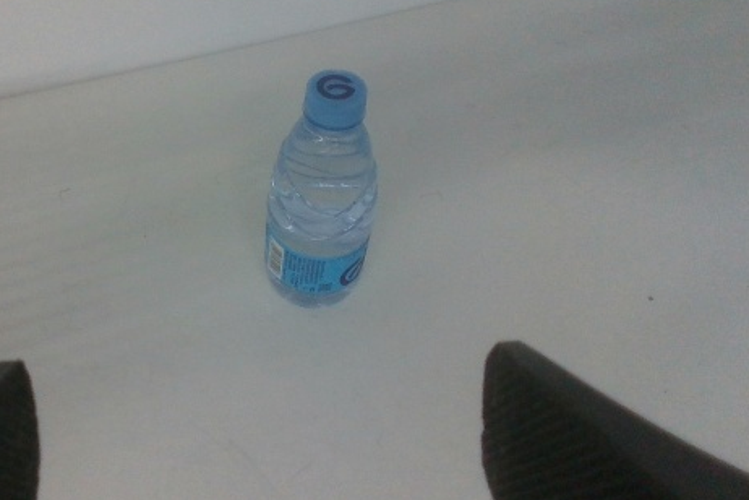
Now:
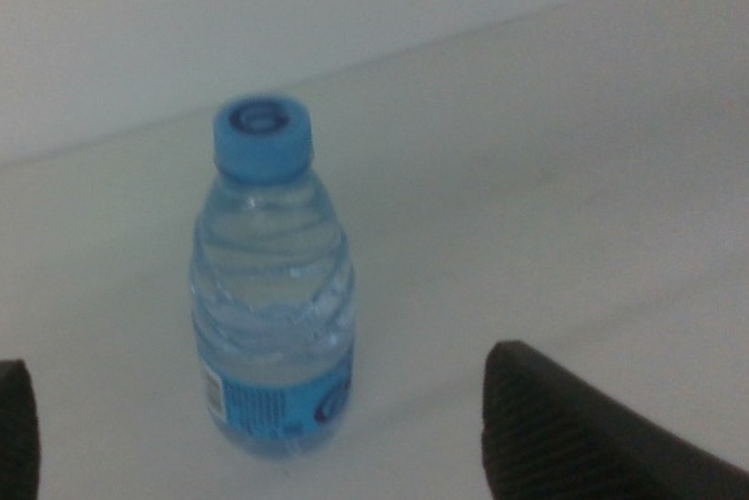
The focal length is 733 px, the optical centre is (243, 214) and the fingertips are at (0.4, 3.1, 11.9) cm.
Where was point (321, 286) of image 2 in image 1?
[357, 197]
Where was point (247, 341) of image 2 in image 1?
[305, 225]
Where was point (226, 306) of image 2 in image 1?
[294, 199]
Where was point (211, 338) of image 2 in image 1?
[280, 220]
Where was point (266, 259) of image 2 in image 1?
[325, 174]
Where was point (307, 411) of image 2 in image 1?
[336, 276]
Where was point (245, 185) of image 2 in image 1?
[319, 128]
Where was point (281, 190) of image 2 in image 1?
[341, 134]
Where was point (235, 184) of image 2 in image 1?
[313, 126]
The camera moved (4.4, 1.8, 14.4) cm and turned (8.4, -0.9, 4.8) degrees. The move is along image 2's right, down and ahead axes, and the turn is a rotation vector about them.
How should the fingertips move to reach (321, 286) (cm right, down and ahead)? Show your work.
In image 1: (357, 197)
Lens distortion: small
Without the rotation = (357, 197) rotated by (-8.4, 0.9, -4.8) degrees = (372, 295)
Shift in x = 372 − 321 = 51 px
Pixels from centre = 372 − 243 = 129 px
Depth = (focal length × move right − pixels from centre × move ahead) ÷ shift = (733 × 4.4 − 129 × 14.4) ÷ 51 = (3225.2 − 1857.6) ÷ 51 = 1367.6 ÷ 51 = 26.8 cm
Right of the camera = (x − centre x) × depth ÷ focal length = (321 − 243) × 26.8 ÷ 733 = 2.9 cm
Down from the camera = (y − centre y) × depth ÷ focal length = (286 − 214) × 26.8 ÷ 733 = 2.6 cm
From the fingertips = (right, down, depth) − fingertips = (2.9, 2.6, 26.8) − (0.4, 3.1, 11.9) = (2.5, -0.5, 14.9) cm
Would closing now pinch that exact spot? no
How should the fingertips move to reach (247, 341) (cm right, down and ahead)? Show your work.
In image 1: (305, 225)
Lens distortion: small
Without the rotation = (305, 225) rotated by (-8.4, 0.9, -4.8) degrees = (323, 328)
Shift in x = 323 − 247 = 76 px
Pixels from centre = 323 − 243 = 80 px
Depth = (focal length × move right − pixels from centre × move ahead) ÷ shift = (733 × 4.4 − 80 × 14.4) ÷ 76 = (3225.2 − 1152) ÷ 76 = 2073.2 ÷ 76 = 27.3 cm
Right of the camera = (x − centre x) × depth ÷ focal length = (247 − 243) × 27.3 ÷ 733 = 0.1 cm
Down from the camera = (y − centre y) × depth ÷ focal length = (341 − 214) × 27.3 ÷ 733 = 4.7 cm
From the fingertips = (right, down, depth) − fingertips = (0.1, 4.7, 27.3) − (0.4, 3.1, 11.9) = (-0.3, 1.6, 15.4) cm
Would closing now pinch that exact spot? no
